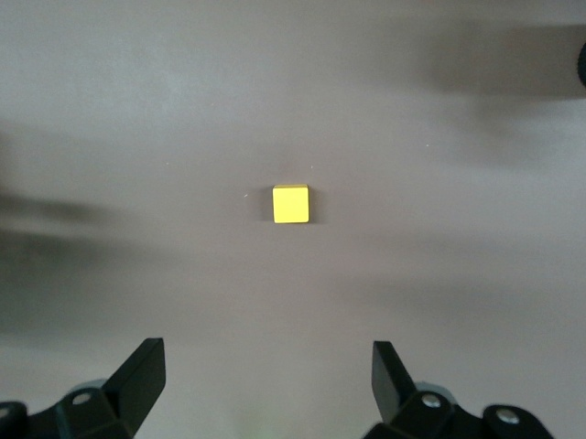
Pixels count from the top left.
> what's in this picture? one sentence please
a small block sits on a plain, light greyish surface, with two black gripper fingers poking in at the bottom.
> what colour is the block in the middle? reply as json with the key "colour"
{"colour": "yellow"}
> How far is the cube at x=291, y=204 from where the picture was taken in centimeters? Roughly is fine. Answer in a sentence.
The cube at x=291, y=204 sits 50 cm from the camera.
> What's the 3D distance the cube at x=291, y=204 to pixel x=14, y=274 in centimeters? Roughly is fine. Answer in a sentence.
As the crow flies, the cube at x=291, y=204 to pixel x=14, y=274 is 50 cm.
